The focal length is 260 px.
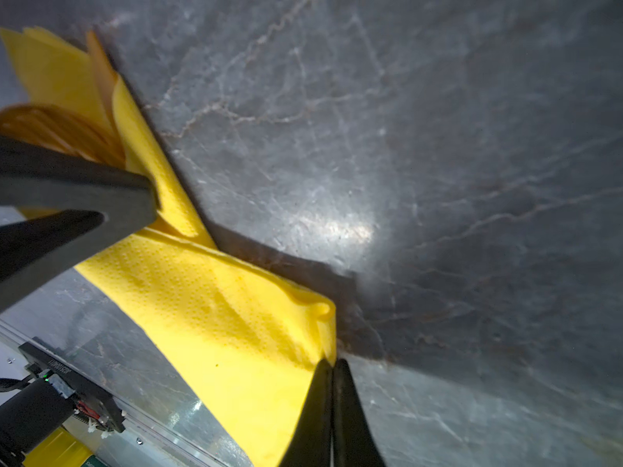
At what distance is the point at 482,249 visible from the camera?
63 mm

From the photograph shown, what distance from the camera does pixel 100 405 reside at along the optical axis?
335mm

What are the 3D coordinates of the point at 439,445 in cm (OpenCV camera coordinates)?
(5.2, 8.0, 10.4)

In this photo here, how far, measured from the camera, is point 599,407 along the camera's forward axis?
6.7 centimetres

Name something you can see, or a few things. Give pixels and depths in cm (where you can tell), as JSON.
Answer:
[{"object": "dimpled yellow paper", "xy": [216, 315], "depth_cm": 11.6}, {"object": "slim orange-gold utensils", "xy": [54, 129]}]

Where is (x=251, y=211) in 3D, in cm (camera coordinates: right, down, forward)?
(-2.1, -0.7, 9.4)

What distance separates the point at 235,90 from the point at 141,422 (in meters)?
0.37

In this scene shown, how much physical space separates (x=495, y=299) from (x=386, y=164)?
45 millimetres

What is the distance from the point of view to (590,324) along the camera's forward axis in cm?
5.9

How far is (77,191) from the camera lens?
3.26 inches

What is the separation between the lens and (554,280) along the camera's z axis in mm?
59

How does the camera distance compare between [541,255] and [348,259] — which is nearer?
[541,255]

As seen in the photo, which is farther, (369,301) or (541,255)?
(369,301)

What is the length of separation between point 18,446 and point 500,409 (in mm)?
467

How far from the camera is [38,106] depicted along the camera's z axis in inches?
4.09

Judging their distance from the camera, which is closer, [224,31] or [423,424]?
[224,31]

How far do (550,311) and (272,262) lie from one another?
3.31 inches

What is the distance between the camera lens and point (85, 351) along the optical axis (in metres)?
0.29
